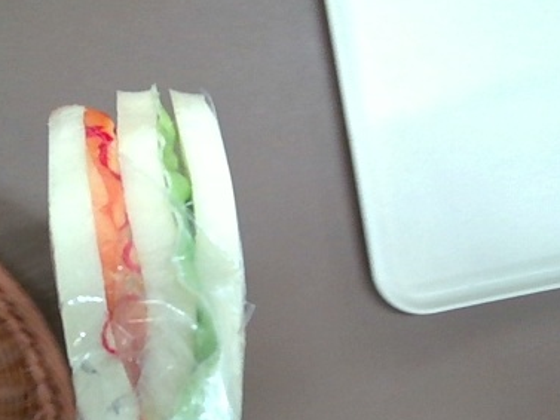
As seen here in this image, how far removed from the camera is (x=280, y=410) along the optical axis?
39.0 centimetres

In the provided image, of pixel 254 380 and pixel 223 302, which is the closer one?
pixel 223 302

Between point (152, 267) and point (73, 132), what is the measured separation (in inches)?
2.03

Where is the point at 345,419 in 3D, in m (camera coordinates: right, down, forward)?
(0.044, 0.144, 0.394)

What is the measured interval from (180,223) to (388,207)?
25.3cm

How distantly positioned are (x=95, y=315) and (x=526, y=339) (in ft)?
1.138

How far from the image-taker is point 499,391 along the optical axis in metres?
0.402

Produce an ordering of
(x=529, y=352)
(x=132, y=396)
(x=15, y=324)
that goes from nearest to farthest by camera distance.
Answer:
(x=132, y=396), (x=15, y=324), (x=529, y=352)

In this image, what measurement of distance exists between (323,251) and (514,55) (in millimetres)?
169

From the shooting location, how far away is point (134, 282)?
0.439ft

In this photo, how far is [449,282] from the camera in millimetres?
388

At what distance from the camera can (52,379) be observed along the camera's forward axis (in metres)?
0.314

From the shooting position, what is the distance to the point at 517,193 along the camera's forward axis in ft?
1.275

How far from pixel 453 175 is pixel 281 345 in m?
0.156

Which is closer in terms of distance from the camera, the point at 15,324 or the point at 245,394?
the point at 15,324

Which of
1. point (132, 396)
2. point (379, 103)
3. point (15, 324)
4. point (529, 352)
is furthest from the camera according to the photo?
point (529, 352)

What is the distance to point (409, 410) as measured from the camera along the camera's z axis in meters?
0.398

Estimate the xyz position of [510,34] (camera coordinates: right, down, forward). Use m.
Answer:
(0.140, -0.107, 0.380)

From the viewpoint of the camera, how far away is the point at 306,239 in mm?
381

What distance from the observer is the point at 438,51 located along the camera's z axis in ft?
1.232

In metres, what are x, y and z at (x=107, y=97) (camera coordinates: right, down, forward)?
(-0.110, -0.072, 0.361)

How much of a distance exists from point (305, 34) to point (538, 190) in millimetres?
179

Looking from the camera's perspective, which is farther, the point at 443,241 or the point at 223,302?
the point at 443,241
